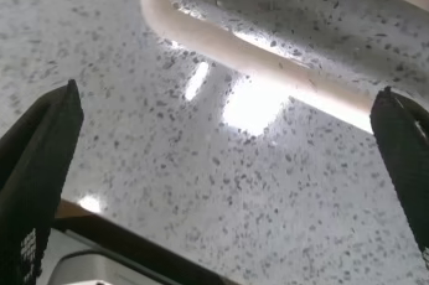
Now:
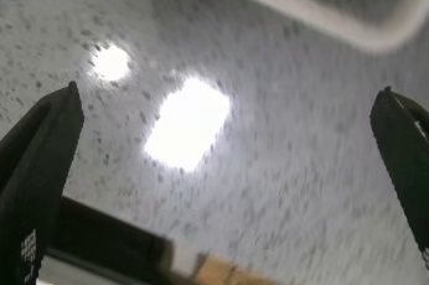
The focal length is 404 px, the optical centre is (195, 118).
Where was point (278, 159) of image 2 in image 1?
[342, 227]
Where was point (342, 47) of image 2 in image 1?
hidden
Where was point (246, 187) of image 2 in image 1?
[307, 247]
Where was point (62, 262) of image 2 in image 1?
[132, 270]
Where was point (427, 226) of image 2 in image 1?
on the gripper
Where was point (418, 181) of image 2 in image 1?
on the gripper
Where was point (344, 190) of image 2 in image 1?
[409, 261]
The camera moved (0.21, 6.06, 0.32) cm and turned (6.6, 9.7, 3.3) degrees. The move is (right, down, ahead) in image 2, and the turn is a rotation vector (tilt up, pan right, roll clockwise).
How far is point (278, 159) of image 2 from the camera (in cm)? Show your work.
Match in image 1: (342, 227)
Lens distortion: small
Corrected for the turn = (342, 227) rotated by (-6.6, -9.7, -3.3) degrees = (279, 266)
Disparity in y = 266 - 159 = 107 px
Pixels from centre = 266 - 118 = 148 px
Depth = (focal length · move down - pixels from centre · move ahead) / disparity = (404 · 6.06 - 148 · 0.32) / 107 = (2448.24 - 47.36) / 107 = 2400.88 / 107 = 22.4 cm
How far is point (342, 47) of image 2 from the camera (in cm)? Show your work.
Match in image 1: hidden, so can't triangulate
Depth by eye ≈ 20.1 cm
